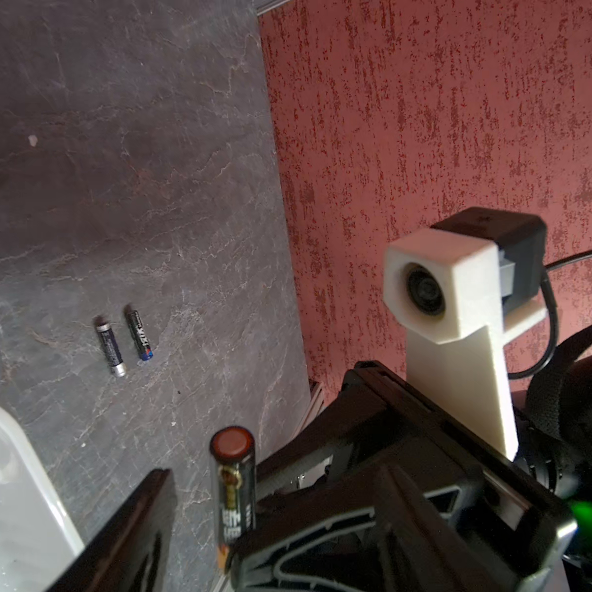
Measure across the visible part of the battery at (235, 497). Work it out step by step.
Physical size ~ 1.3 cm
Opposite edges: (214, 499), (255, 497)
Size in the image = sqrt((255 - 214)**2 + (499 - 497)**2) = 41 px
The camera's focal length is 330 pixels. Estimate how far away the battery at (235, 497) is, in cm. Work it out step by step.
Distance from the camera = focal length * physical size / size in the image = 330 * 1.3 / 41 = 10.5 cm
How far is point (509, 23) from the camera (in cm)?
49.8
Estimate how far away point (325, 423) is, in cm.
14.2
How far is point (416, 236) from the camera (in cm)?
12.2
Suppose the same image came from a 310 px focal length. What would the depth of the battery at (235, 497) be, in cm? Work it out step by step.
Distance from the camera = focal length * physical size / size in the image = 310 * 1.3 / 41 = 9.8 cm
